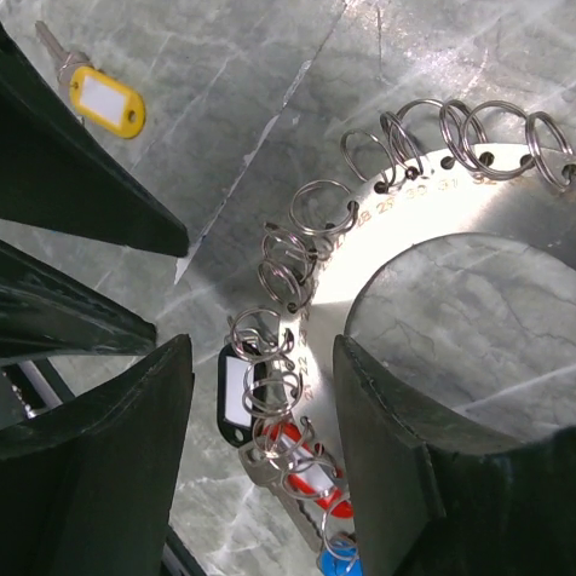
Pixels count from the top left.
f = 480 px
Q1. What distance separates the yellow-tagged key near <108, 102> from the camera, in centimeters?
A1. 22.0

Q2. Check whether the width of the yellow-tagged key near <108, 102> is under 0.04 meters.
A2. yes

